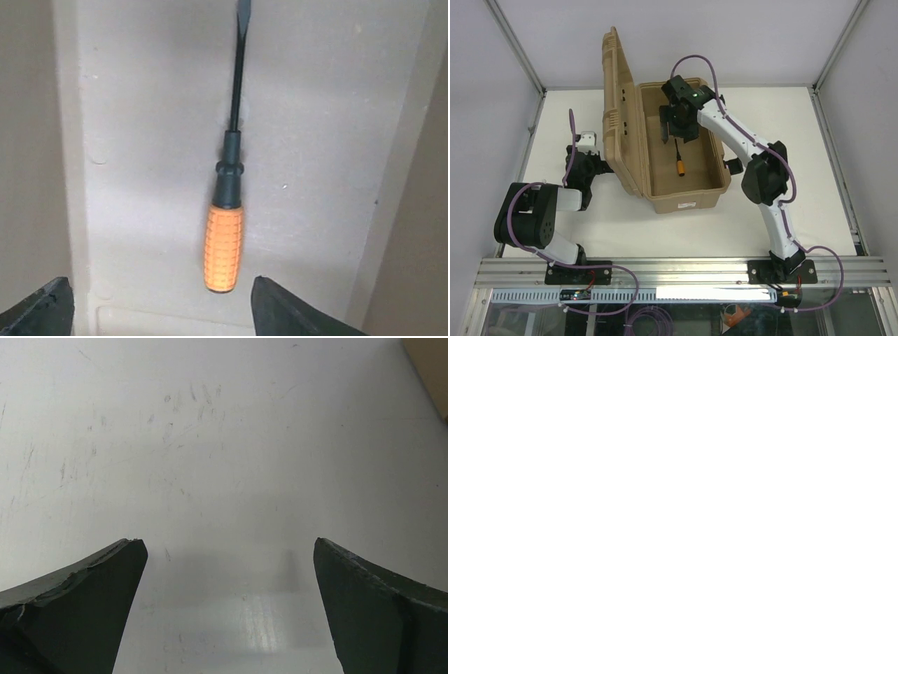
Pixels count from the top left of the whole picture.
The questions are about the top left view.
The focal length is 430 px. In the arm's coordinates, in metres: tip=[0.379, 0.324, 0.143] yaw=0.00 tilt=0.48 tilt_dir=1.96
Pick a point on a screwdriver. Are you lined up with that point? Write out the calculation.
Screwdriver: at (224, 237)
Spot straight below the gripper: (204, 177)
Gap right in the picture ≈ 0.014 m
Gap up in the picture ≈ -0.030 m
Picture right, in the arm's axes = (cos(yaw), sin(yaw)) = (cos(0.00), sin(0.00)) = (1.000, 0.000)
Picture up, in the arm's axes = (-sin(yaw), cos(yaw)) = (0.000, 1.000)
Move = gap right × picture right + gap up × picture up = 0.014 × (1.000, 0.000) + (-0.030) × (0.000, 1.000) = (0.014, -0.030) m
Goal = tip + move = (0.379, 0.324) + (0.014, -0.030) = (0.393, 0.294) m
Length of the move = √(0.014² + (-0.030)²) = 0.033 m
Lined up (within 0.02 m)? 0.033 ≥ 0.02, so no
